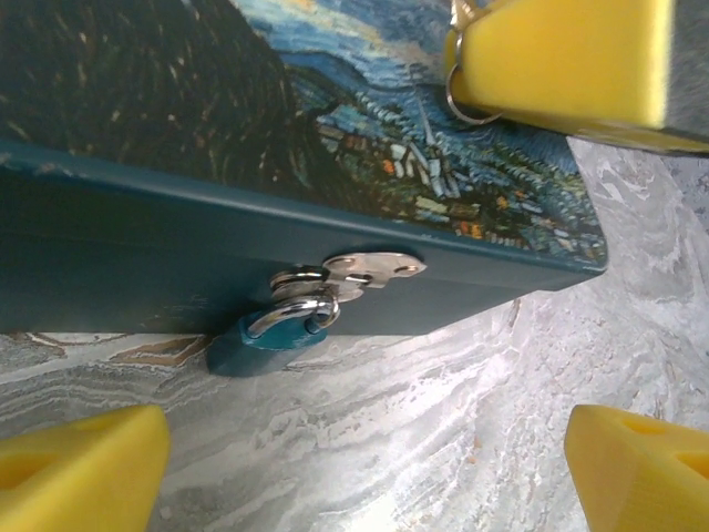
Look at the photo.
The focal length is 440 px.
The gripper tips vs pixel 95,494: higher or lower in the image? In the image, the gripper tips appear higher than pixel 95,494.
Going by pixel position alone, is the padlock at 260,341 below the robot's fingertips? No.
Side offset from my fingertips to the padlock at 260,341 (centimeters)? 2.6 cm to the left.
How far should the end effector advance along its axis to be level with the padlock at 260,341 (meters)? About 0.018 m along the axis.
